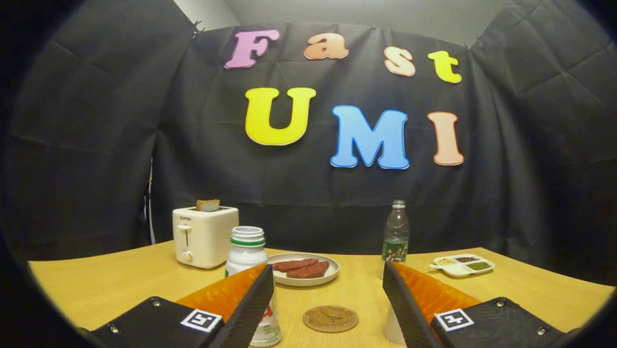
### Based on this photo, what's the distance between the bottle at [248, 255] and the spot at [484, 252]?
The distance is about 29.3 in.

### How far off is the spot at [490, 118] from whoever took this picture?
Roughly 31.9 in.

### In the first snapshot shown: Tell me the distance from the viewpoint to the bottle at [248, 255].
Looks like 8.6 in.

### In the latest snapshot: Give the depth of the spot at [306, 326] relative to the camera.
Roughly 10.7 in.

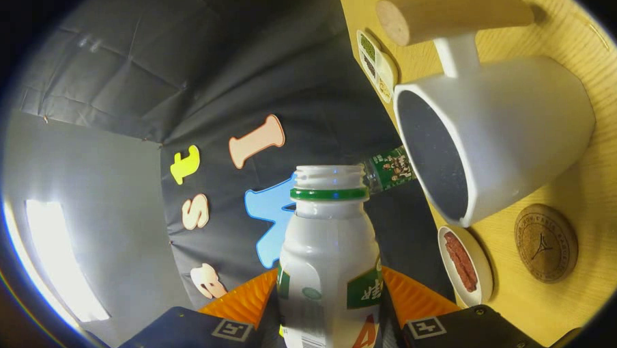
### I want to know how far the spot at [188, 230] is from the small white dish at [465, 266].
Roughly 47.1 in.

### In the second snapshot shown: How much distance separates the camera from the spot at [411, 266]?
The camera is 23.8 in from the spot at [411, 266].

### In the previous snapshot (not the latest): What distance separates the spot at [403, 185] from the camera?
Depth: 34.4 in.

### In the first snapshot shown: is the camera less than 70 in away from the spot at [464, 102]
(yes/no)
Yes

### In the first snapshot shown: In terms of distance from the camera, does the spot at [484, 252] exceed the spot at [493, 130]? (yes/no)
No

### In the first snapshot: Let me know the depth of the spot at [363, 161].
35.5 in from the camera.

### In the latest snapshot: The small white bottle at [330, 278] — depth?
That's 3.4 in.

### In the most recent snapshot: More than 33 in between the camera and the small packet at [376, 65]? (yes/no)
No

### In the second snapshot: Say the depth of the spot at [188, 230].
Depth: 40.8 in.

